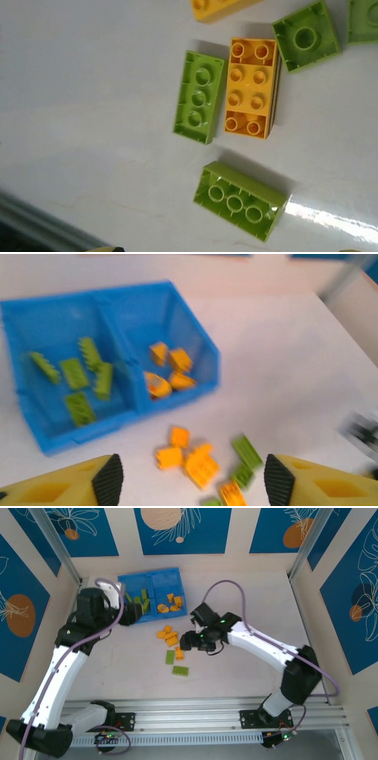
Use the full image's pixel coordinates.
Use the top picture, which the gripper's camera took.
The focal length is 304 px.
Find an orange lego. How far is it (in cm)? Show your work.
Pixel: (250, 87)
Edges: (226, 84), (277, 89)
Span in the image = √((277 − 226)² + (89 − 84)²) = 51 px
Physical span ≈ 3.4 cm
Distance = focal length × physical span / span in the image = 304 × 3.4 / 51 = 20.3 cm
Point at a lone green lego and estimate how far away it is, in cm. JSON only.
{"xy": [242, 202], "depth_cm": 21.8}
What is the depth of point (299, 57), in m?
0.185
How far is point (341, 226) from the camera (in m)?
0.212
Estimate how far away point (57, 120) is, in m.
0.316
